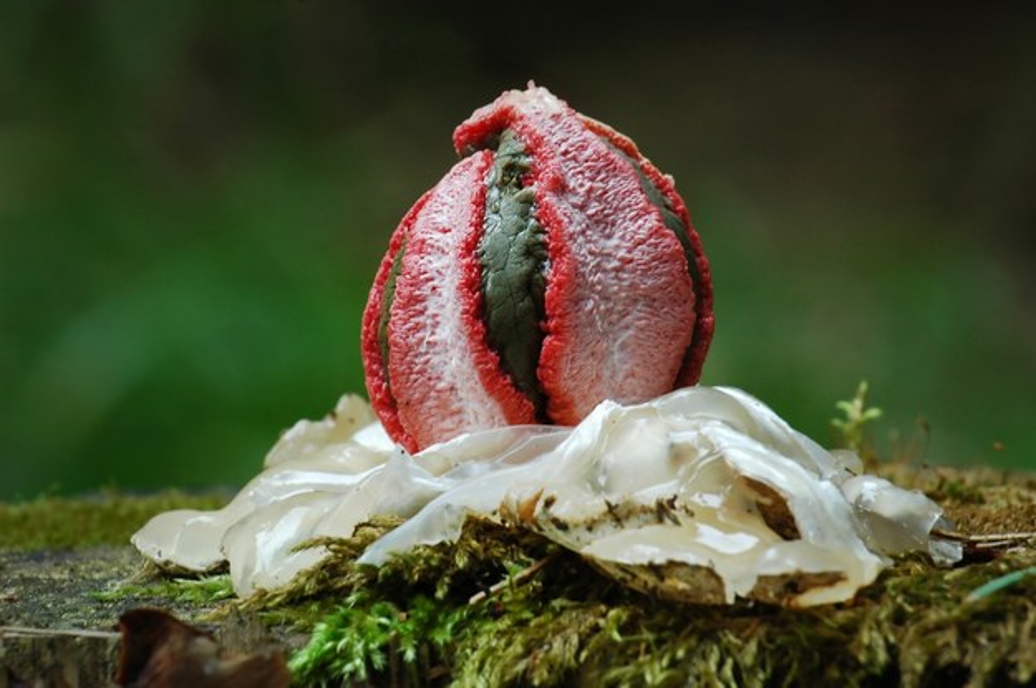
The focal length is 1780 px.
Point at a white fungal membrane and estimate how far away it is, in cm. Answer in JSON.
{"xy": [584, 499], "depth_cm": 12.1}
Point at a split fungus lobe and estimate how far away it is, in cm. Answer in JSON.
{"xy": [536, 282], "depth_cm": 13.9}
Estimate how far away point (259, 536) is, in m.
0.132
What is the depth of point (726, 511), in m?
0.119
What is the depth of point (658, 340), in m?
0.141
